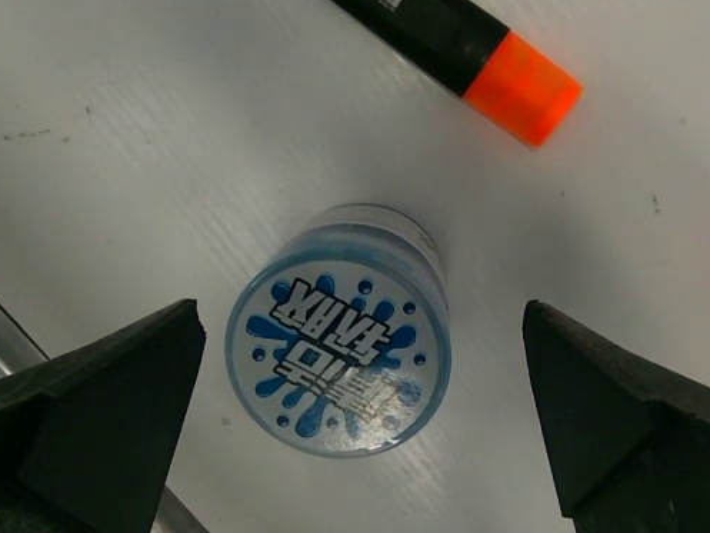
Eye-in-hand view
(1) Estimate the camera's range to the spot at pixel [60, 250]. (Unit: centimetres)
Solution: 23.5 cm
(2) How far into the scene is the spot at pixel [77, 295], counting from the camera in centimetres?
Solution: 23.9 cm
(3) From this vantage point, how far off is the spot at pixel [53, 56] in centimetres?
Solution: 21.3 cm
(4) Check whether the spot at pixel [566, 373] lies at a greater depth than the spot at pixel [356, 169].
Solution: no
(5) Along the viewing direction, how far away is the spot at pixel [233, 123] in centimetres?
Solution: 21.2 cm
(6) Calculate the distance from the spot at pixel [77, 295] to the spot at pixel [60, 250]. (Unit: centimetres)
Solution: 2.0 cm
